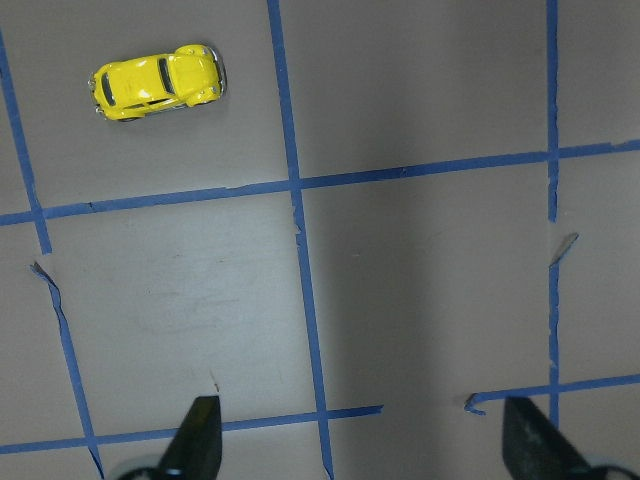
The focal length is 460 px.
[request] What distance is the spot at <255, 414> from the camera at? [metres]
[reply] 0.478 m.
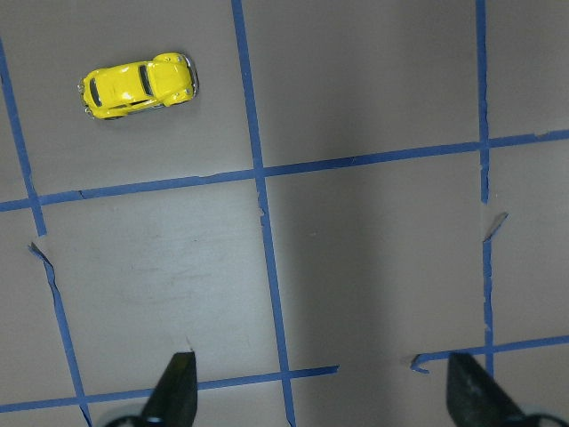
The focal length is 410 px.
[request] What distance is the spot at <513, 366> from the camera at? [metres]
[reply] 0.490 m.
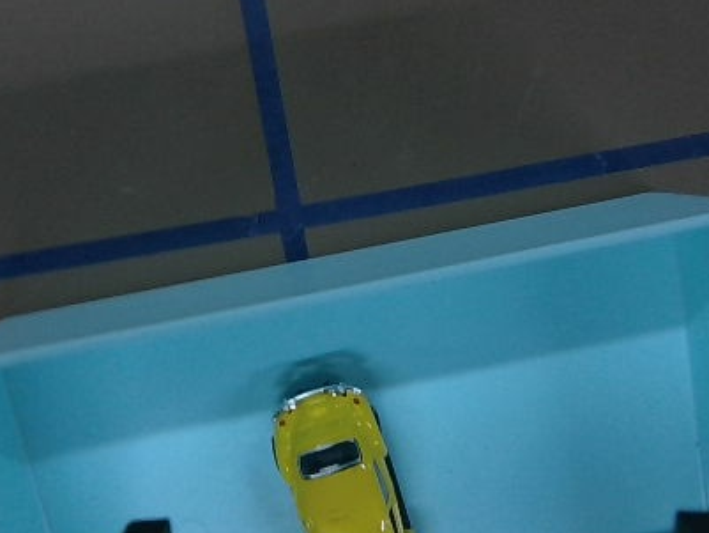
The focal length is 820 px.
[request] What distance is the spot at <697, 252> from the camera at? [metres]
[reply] 0.354 m.
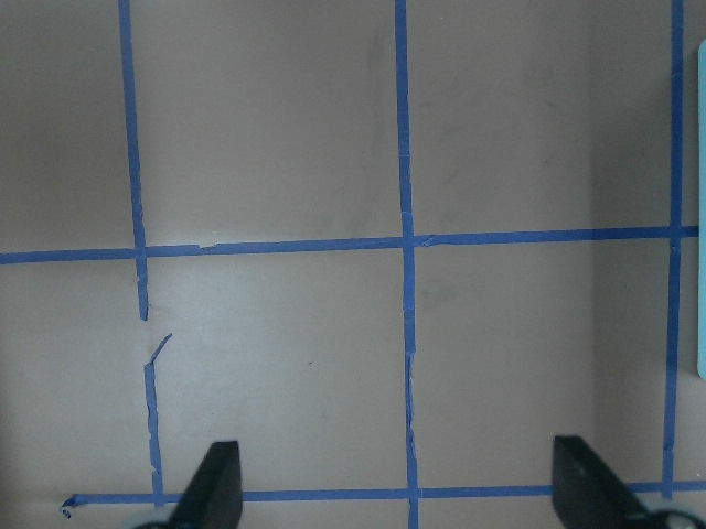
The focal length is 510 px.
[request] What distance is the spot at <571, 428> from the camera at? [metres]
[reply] 0.478 m.
